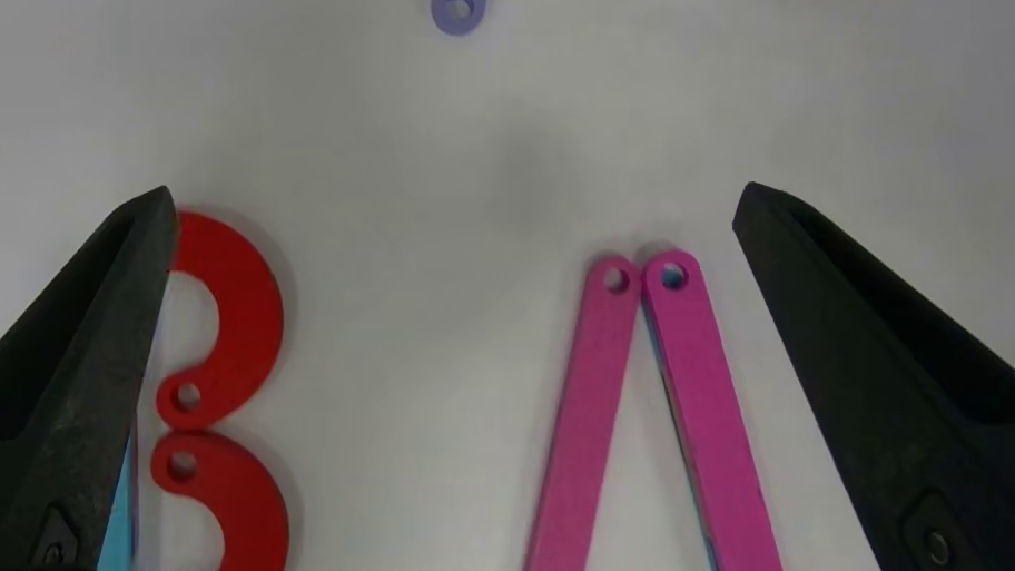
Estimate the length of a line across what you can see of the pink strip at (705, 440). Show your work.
True span ~ 2.1 cm
Endpoints: (682, 446), (744, 430)
Apparent span = sqrt((744 - 682)**2 + (446 - 430)**2) = 64 px
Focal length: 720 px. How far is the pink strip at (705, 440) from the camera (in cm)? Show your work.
Distance = focal length * true span / apparent span = 720 * 2.1 / 64 = 23.6 cm
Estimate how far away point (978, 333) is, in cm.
25.3
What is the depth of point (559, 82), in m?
0.253
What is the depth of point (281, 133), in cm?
24.7
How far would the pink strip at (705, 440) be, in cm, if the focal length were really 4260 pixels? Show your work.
Distance = focal length * true span / apparent span = 4260 * 2.1 / 64 = 139.8 cm
